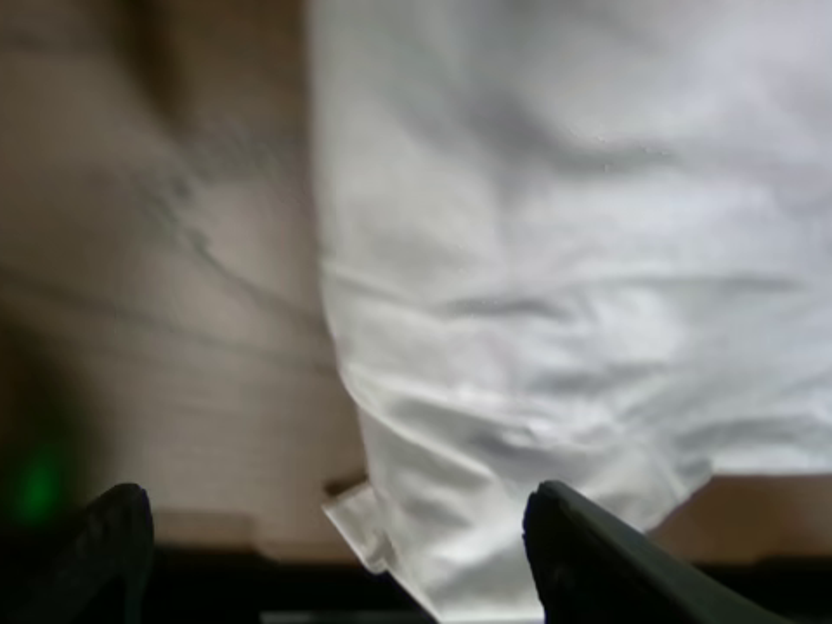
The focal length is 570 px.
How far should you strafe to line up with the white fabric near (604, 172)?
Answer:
74 millimetres to the right
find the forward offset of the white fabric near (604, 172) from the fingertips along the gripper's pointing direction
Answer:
85 millimetres
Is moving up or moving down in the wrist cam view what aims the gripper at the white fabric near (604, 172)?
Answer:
up
